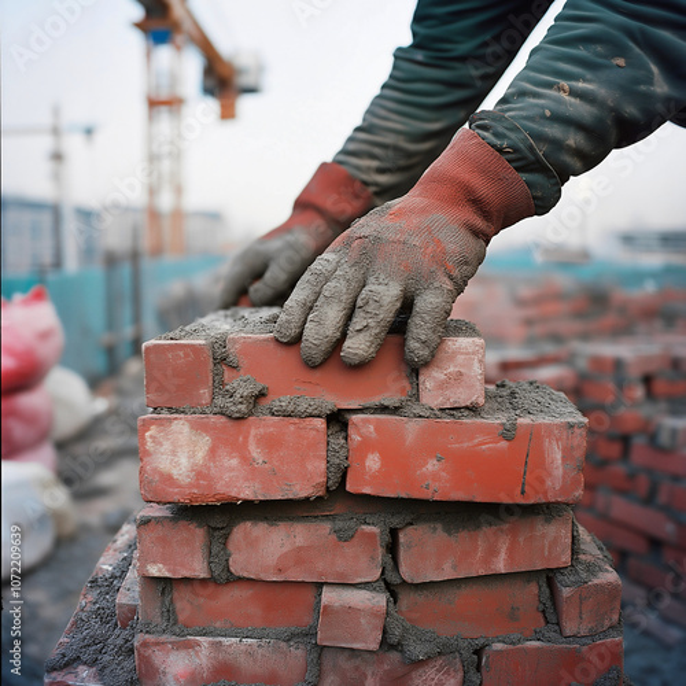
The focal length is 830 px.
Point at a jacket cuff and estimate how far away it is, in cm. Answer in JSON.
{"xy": [520, 157], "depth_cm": 76.8}
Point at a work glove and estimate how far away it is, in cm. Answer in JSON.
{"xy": [406, 258], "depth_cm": 73.7}
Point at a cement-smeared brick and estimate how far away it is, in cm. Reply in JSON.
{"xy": [231, 458], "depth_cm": 73.5}
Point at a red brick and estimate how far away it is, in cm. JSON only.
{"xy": [464, 458], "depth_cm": 73.0}
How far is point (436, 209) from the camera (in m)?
0.769
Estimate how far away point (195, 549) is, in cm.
75.3
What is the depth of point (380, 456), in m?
0.734
